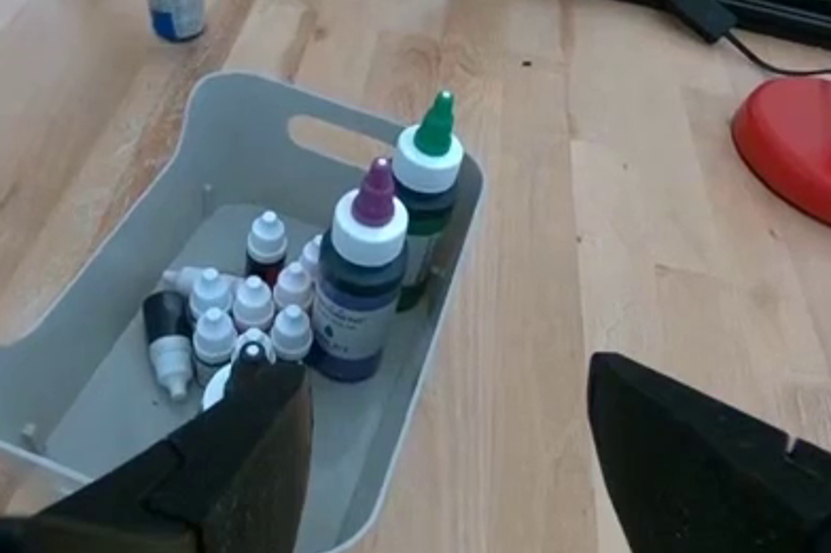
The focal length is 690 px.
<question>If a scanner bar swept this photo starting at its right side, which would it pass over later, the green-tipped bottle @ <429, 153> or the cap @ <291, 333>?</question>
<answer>the cap</answer>
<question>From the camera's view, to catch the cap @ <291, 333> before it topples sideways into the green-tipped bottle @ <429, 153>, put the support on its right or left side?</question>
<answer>right</answer>
